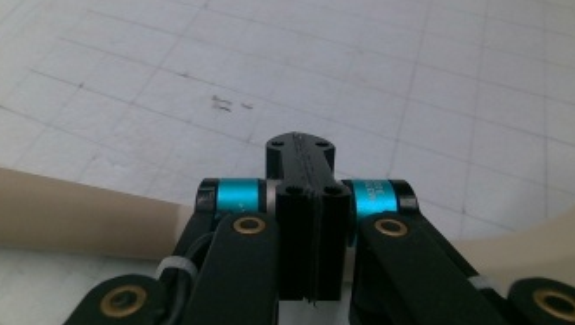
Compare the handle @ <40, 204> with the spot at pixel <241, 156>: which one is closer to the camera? handle @ <40, 204>
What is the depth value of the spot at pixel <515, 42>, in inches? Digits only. 6.3
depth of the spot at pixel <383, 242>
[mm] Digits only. 63
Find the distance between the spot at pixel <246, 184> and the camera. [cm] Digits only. 7.7
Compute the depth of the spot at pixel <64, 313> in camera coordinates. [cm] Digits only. 9.8
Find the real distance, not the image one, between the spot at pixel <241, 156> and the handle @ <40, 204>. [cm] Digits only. 6.0
